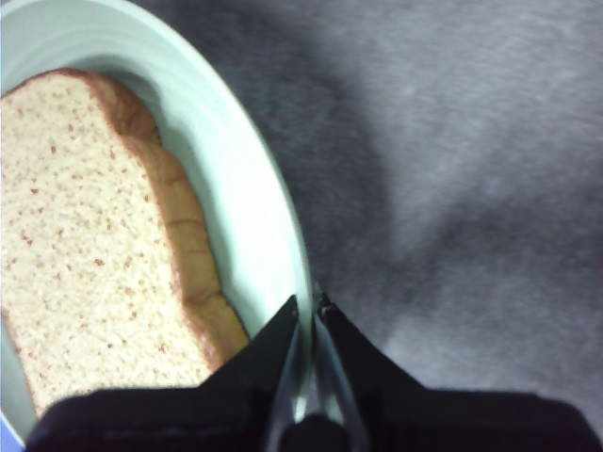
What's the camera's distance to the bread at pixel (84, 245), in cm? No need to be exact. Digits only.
16
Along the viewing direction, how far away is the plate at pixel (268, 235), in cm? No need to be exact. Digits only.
14
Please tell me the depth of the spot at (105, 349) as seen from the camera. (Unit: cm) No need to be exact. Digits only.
17
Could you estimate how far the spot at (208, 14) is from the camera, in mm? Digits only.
158
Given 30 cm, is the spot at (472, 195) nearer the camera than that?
yes
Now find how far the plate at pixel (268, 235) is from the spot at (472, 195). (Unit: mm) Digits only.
65
